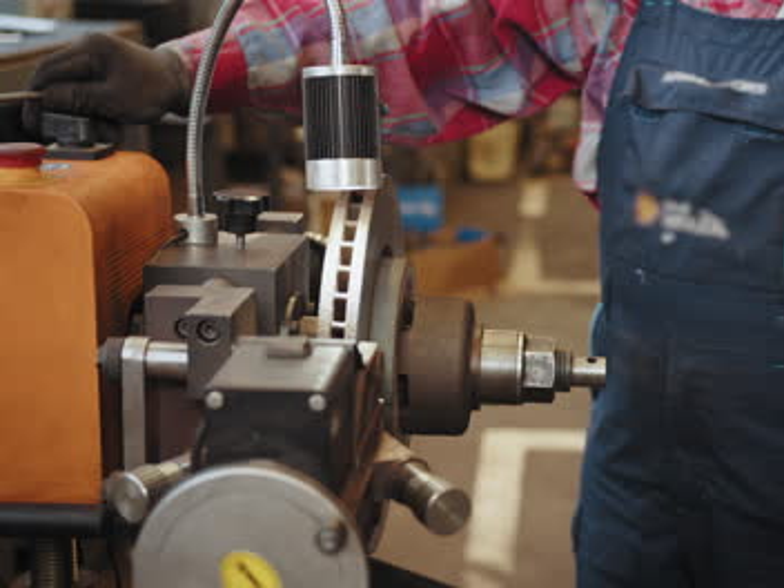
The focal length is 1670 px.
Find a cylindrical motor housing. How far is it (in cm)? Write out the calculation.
Position in the image: (341, 128)
Endpoints: (339, 65), (346, 188)
Span in pixels = √((346 - 339)² + (188 - 65)²) = 123 px
Actual span ≈ 9.6 cm
Depth = focal length · actual span / span in pixels = 1670 · 9.6 / 123 = 130.3 cm
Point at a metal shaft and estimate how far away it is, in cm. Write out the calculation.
Position in the image: (531, 368)
Endpoints: (475, 366), (606, 373)
Span in pixels = √((606 - 475)² + (373 - 366)²) = 131 px
Actual span ≈ 11.0 cm
Depth = focal length · actual span / span in pixels = 1670 · 11.0 / 131 = 140.2 cm
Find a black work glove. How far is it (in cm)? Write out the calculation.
Position in the image: (110, 83)
Endpoints: (30, 85), (190, 81)
Span in pixels = √((190 - 30)² + (85 - 81)²) = 160 px
Actual span ≈ 15.2 cm
Depth = focal length · actual span / span in pixels = 1670 · 15.2 / 160 = 158.7 cm
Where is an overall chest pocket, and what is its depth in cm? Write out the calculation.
Position in the image: (707, 172)
Endpoints: (669, 275), (740, 79)
Span in pixels = √((740 - 669)² + (275 - 79)²) = 208 px
Actual span ≈ 23.8 cm
Depth = focal length · actual span / span in pixels = 1670 · 23.8 / 208 = 191.1 cm
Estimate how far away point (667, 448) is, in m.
1.97
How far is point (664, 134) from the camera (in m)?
1.93
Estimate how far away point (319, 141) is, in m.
1.32
